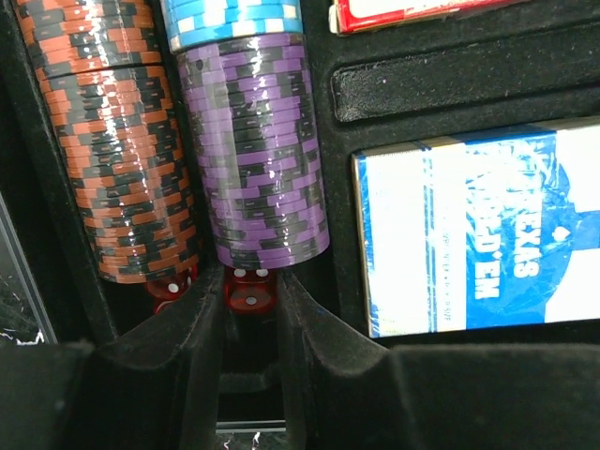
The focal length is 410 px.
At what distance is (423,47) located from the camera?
13.1 centimetres

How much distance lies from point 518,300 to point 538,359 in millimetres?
120

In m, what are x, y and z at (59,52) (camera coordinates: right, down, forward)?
(-0.066, -0.048, 0.105)

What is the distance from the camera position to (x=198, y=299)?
0.345ft

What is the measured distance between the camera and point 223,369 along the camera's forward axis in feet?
0.491

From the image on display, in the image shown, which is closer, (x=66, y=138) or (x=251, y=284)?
(x=66, y=138)

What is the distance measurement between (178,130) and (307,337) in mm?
84

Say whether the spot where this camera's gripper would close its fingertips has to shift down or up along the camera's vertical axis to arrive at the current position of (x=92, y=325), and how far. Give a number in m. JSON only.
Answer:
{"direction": "down", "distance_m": 0.020}

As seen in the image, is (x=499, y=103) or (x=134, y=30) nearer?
(x=134, y=30)

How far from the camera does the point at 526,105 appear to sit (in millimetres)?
137

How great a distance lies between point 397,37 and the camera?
0.419ft

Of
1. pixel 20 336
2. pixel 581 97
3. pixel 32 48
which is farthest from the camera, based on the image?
pixel 20 336

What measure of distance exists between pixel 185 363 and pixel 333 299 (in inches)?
3.71

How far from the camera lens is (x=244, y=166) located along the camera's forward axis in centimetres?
11.6

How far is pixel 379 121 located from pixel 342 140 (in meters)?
0.015

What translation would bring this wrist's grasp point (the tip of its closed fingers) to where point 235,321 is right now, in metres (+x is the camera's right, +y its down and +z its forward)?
(-0.007, 0.019, 0.009)

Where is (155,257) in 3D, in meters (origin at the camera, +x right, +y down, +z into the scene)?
(-0.047, 0.011, 0.128)

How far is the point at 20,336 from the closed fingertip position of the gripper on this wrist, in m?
0.140

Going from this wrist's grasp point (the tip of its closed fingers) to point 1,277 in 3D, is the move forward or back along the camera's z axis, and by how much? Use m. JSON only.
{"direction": "forward", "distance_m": 0.034}

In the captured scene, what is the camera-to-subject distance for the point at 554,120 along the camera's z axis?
0.137 metres

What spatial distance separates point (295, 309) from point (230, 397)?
69mm

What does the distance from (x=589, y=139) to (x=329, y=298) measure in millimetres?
96

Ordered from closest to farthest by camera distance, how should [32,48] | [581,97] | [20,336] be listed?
[32,48] < [581,97] < [20,336]

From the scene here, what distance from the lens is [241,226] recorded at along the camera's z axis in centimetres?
12.3

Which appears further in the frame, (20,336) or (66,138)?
(20,336)

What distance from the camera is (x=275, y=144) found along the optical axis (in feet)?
0.379

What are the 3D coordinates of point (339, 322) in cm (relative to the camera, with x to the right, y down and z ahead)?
(0.9, 2.3, 9.5)
